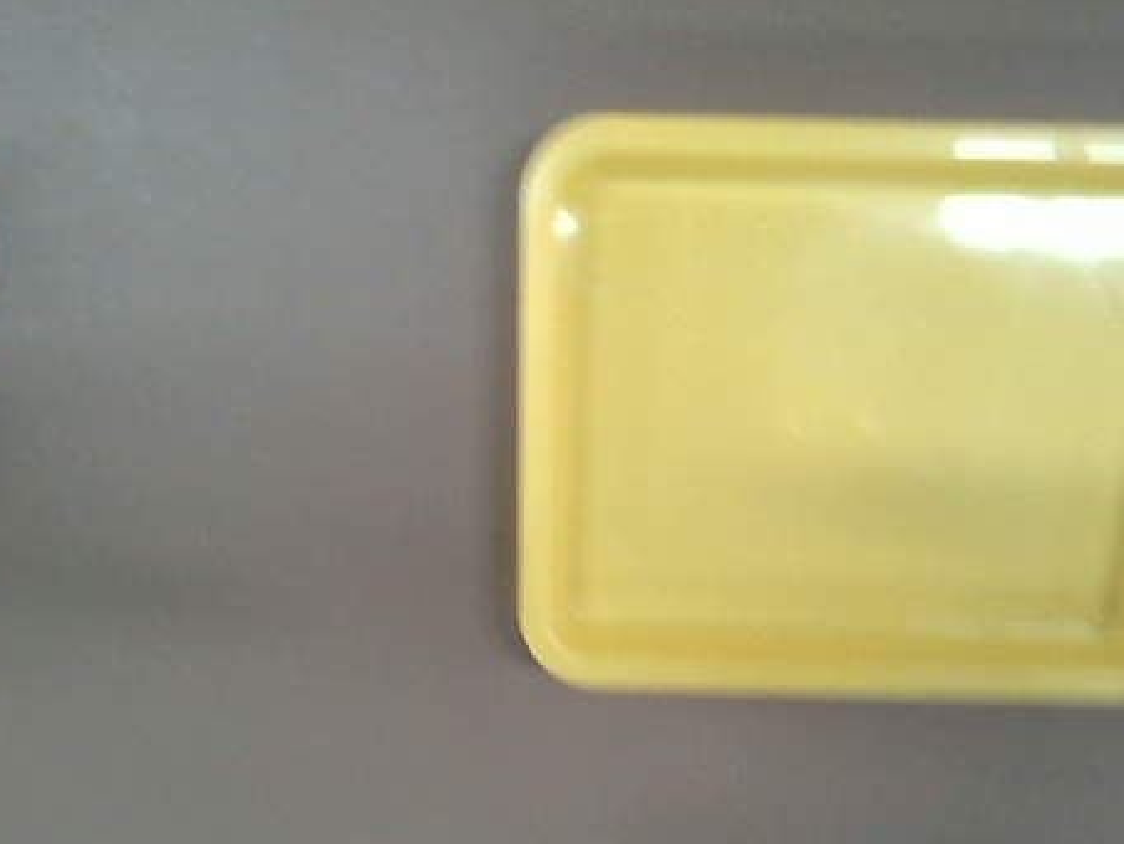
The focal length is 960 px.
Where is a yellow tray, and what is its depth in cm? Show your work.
Pixel: (892, 400)
Endpoints: (893, 698), (907, 123)
Size in the image = sqrt((907 - 893)^2 + (698 - 123)^2) = 575 px
Real size: about 27.2 cm
Distance = focal length * real size / size in the image = 960 * 27.2 / 575 = 45.4 cm
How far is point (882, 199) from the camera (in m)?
0.445
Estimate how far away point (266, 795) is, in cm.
53.1
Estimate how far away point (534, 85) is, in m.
0.434
